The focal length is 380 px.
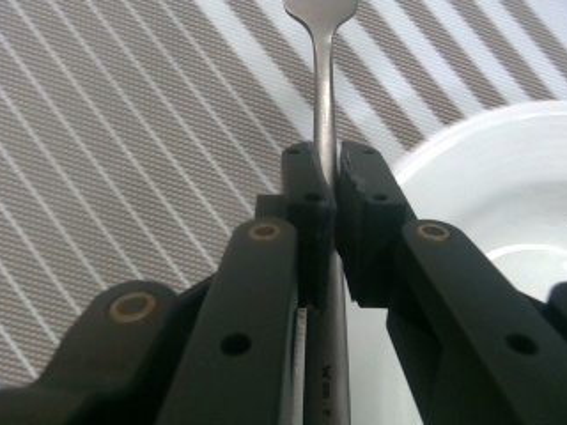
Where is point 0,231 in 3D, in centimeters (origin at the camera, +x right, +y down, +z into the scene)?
(-10.7, 0.7, 14.9)

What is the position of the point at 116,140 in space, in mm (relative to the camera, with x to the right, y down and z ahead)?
(-68, -29, 157)

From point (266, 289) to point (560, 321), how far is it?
48 millimetres

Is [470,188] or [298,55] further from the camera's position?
[298,55]

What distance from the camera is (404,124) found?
170mm

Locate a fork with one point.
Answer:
[325, 107]

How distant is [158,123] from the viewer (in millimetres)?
160

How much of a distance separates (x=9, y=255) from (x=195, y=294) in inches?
4.54

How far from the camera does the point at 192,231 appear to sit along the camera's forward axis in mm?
155

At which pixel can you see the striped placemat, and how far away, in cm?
(87, 160), 15.5 cm

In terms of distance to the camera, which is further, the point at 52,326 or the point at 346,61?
the point at 346,61

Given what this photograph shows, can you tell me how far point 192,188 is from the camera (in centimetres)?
15.7

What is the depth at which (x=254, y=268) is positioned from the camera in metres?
0.069

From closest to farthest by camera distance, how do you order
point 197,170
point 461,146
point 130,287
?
point 130,287 → point 461,146 → point 197,170

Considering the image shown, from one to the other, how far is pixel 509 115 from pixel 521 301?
0.103 meters

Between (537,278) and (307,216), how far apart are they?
5.09 inches

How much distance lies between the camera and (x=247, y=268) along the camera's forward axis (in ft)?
0.228

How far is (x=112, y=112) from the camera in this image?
0.522 ft

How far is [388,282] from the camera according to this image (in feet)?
0.282
